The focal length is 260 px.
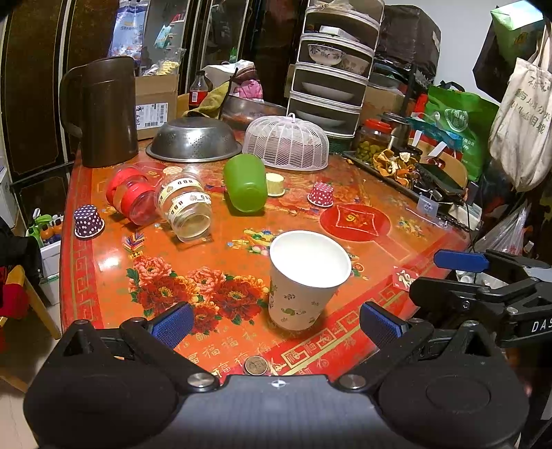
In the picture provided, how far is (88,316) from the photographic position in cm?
21.0

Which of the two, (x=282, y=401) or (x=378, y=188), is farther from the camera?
(x=378, y=188)

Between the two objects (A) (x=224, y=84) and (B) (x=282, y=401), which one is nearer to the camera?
(B) (x=282, y=401)

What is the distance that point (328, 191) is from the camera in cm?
44.9

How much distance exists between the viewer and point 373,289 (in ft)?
1.044

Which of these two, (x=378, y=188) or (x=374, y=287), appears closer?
(x=374, y=287)

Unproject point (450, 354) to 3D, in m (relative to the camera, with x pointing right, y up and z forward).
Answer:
(0.056, -0.036, 0.063)

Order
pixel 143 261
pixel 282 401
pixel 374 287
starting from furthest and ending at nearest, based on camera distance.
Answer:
pixel 374 287 > pixel 143 261 > pixel 282 401

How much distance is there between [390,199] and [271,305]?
45.5cm

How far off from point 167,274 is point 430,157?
110.0 centimetres

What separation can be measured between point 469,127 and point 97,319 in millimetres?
1256

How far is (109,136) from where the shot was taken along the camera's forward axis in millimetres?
456

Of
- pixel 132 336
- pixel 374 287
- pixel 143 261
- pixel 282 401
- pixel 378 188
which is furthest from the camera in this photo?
pixel 378 188

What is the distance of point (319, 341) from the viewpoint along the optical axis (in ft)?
0.811

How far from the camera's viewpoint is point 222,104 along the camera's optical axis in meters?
0.717

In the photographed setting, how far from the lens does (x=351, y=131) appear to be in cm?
75.2

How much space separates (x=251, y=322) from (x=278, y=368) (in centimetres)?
5.6

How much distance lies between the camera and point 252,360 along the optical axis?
0.213 metres

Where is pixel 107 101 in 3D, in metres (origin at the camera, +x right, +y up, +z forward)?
(-0.370, 0.314, 0.409)

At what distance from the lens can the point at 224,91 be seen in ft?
2.302

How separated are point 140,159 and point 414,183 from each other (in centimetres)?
69.8

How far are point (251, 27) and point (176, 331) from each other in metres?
1.484

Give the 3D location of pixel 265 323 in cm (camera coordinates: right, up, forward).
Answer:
(-1.1, -8.1, 25.4)
